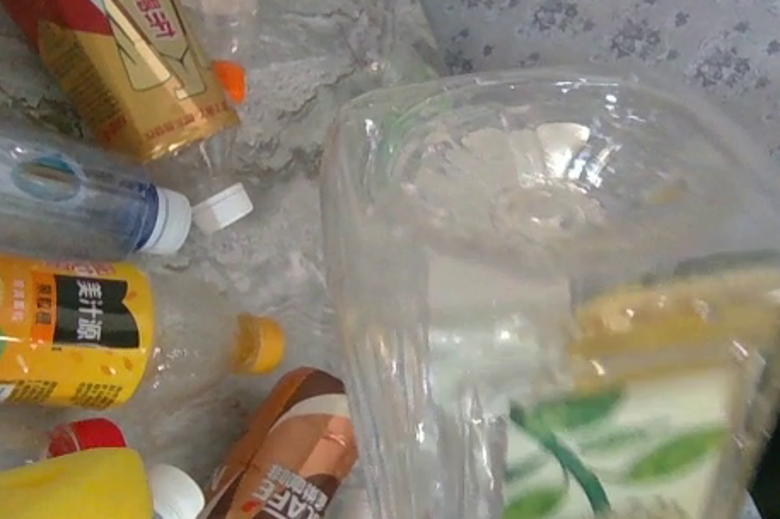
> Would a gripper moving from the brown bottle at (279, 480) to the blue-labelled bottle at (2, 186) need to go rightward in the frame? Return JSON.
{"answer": "no"}
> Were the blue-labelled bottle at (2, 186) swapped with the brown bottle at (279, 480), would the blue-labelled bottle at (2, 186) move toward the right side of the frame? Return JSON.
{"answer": "yes"}
